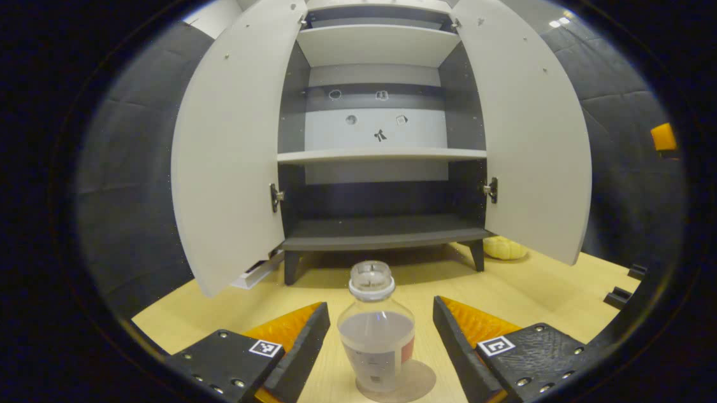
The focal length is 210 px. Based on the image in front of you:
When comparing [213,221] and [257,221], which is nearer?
[213,221]

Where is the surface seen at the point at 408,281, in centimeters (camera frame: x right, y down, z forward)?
(12.1, 22.6, 45.8)

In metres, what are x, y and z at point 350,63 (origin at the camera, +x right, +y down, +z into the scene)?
(-0.046, -0.604, 0.618)

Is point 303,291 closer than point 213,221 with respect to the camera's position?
No

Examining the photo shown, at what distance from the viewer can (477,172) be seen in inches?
18.28

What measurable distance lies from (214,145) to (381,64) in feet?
2.34

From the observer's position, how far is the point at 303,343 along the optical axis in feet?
0.29

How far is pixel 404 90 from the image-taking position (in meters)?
0.64

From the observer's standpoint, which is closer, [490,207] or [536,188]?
[536,188]

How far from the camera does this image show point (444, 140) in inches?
26.88

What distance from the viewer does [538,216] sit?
259 millimetres

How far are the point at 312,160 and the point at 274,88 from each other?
221 mm

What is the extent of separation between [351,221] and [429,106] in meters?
0.56

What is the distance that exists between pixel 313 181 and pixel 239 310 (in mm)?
476

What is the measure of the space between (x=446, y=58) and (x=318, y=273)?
0.92 m

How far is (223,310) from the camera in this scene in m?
0.33

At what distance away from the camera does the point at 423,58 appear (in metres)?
0.55

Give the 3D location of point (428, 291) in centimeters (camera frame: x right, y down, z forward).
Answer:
(15.6, 23.5, 40.5)

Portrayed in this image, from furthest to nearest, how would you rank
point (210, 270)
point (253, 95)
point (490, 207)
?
point (490, 207) → point (253, 95) → point (210, 270)

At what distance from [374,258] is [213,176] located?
504 millimetres

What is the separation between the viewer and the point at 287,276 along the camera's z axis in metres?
0.46

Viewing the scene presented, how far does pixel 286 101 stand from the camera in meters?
0.46

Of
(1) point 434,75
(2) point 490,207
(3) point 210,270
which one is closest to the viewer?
(3) point 210,270
